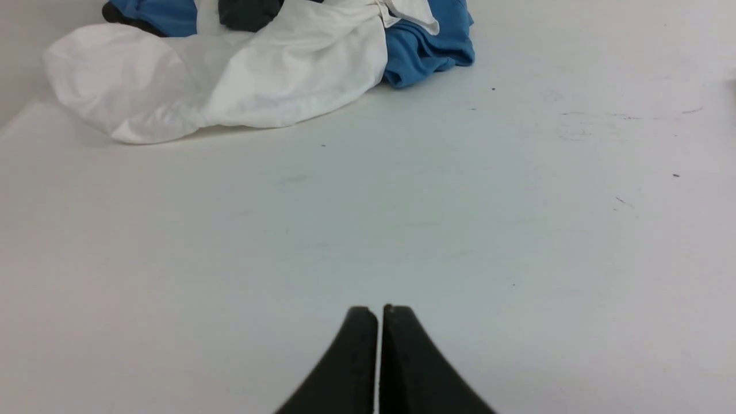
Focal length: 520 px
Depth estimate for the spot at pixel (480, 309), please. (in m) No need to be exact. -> The spot at pixel (480, 309) sits about 0.29 m away.
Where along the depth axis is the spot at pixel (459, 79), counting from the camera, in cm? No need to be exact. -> Around 50 cm.
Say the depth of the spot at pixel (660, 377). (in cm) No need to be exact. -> Maybe 26 cm.
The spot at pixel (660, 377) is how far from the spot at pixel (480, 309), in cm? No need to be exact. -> roughly 9 cm
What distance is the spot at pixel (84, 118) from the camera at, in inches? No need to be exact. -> I'd estimate 17 in.
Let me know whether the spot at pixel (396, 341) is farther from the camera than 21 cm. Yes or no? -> no
